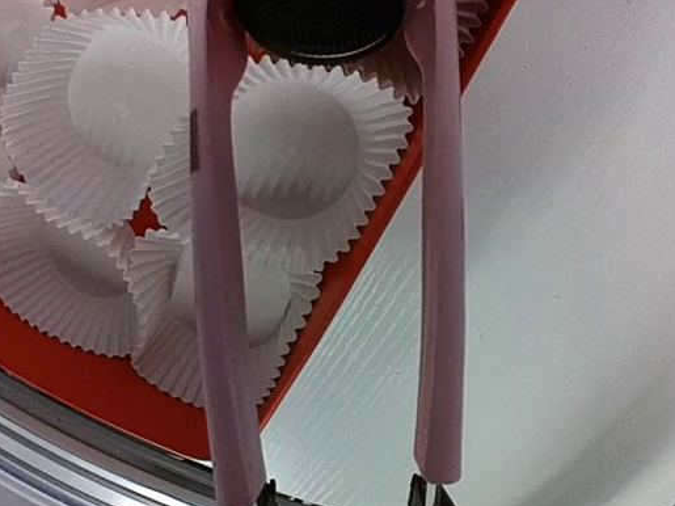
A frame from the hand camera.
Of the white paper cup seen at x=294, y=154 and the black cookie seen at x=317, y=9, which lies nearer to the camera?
the black cookie

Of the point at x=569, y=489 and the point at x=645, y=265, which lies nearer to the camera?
the point at x=645, y=265

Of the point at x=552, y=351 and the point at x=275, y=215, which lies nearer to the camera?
the point at x=275, y=215

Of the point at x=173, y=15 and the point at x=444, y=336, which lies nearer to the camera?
the point at x=444, y=336

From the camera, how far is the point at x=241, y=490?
2.8 in

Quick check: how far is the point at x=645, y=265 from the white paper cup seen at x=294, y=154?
6.2 in

